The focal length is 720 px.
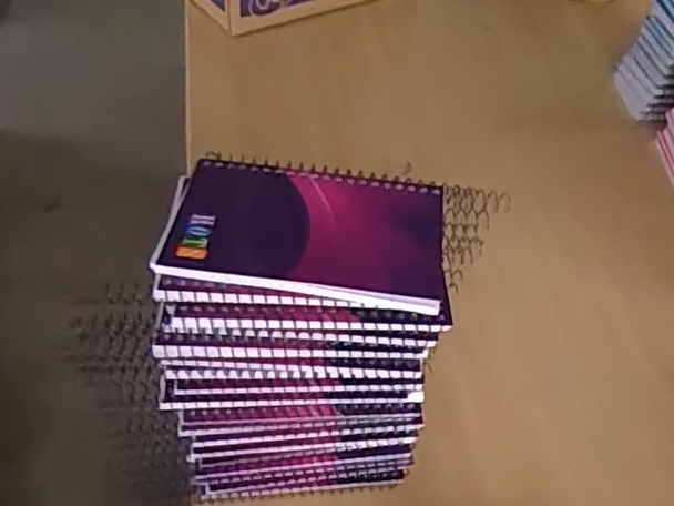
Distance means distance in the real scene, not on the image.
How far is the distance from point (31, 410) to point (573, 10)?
126.2 cm

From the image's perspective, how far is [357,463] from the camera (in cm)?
44.7

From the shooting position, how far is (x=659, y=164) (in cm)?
77.6

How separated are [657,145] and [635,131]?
0.056 m

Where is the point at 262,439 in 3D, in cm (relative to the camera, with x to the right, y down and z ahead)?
(-4.2, 10.6, 41.0)

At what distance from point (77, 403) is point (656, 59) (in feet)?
4.044

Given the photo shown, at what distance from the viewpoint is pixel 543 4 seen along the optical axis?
1.030m

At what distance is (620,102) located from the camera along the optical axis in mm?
877

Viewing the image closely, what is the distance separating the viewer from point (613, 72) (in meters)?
0.897

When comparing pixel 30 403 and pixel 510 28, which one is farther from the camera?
pixel 30 403

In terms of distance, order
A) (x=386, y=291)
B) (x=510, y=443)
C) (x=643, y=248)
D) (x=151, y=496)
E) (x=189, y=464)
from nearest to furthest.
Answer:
(x=386, y=291), (x=189, y=464), (x=510, y=443), (x=643, y=248), (x=151, y=496)

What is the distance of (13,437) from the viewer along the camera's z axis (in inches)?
57.84

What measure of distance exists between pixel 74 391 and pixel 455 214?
1.282 metres

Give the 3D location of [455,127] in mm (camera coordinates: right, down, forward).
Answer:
(168, -179, 1029)

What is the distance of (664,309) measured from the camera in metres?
0.641

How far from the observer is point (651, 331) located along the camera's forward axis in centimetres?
62.2

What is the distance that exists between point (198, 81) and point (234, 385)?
757 millimetres

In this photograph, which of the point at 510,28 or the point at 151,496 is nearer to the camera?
the point at 510,28

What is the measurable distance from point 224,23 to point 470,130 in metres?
0.368

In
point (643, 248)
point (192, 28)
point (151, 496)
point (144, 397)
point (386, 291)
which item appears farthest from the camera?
point (151, 496)

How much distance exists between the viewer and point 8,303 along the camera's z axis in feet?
5.447

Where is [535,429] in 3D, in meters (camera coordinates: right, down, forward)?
(0.148, 0.132, 0.538)

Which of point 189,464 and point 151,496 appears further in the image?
point 151,496
